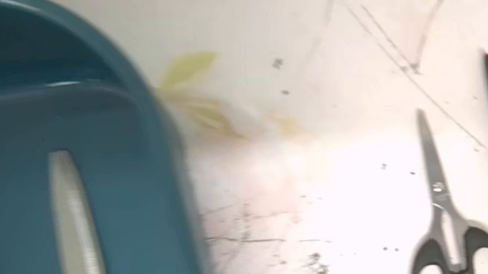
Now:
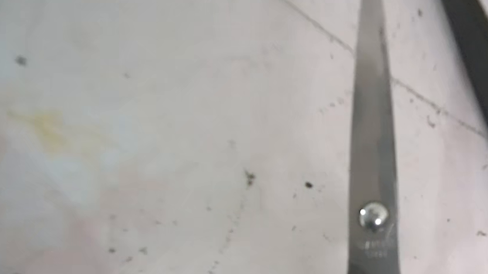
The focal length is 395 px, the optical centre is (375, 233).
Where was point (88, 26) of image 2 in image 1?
[322, 82]
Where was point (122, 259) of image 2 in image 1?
[307, 202]
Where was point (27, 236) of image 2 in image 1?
[260, 183]
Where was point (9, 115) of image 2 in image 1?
[271, 117]
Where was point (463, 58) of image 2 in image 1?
out of view
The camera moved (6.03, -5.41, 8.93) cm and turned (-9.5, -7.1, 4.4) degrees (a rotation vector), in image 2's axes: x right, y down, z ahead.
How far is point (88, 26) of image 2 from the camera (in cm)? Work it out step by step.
In image 1: (322, 82)
Lens distortion: small, but non-square pixels can throw off triangulation
Estimated depth ~ 9.5 cm
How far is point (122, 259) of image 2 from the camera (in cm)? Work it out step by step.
In image 1: (307, 202)
Lens distortion: small
With the camera's turn undone = (307, 202) rotated by (9.5, 7.1, -4.4) degrees = (351, 139)
Parallax in x = 351 - 122 = 229 px
Pixels from centre = 351 - 375 = -24 px
Depth = (focal length * move right - pixels from centre * move ahead) / parallax = (395 * 6.03 - (-24) * 8.93) / 229 = (2381.85 - (-214.32)) / 229 = 2596.17 / 229 = 11.3 cm
